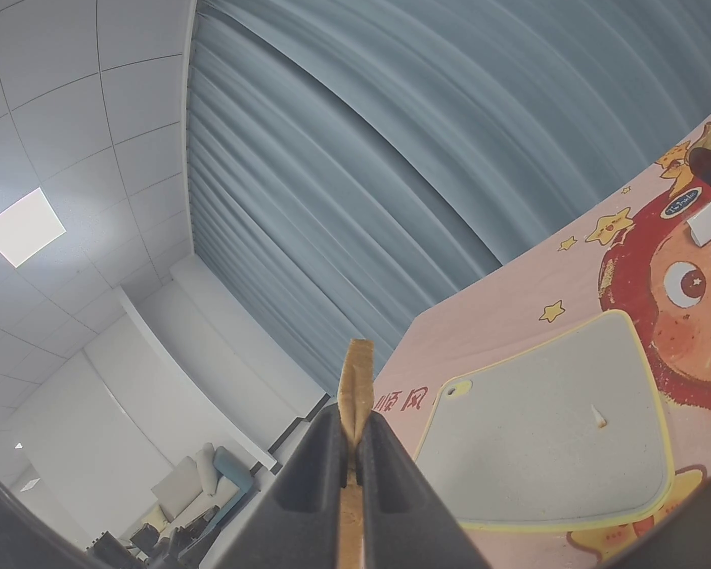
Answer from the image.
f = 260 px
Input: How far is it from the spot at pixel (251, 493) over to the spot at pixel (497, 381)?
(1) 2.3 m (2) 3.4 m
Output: (2)
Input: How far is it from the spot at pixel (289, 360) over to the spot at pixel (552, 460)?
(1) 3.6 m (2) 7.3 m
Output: (1)
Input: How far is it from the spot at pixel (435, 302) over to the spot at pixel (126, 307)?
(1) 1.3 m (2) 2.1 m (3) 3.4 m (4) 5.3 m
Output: (3)
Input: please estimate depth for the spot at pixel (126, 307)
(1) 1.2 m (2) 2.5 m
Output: (2)
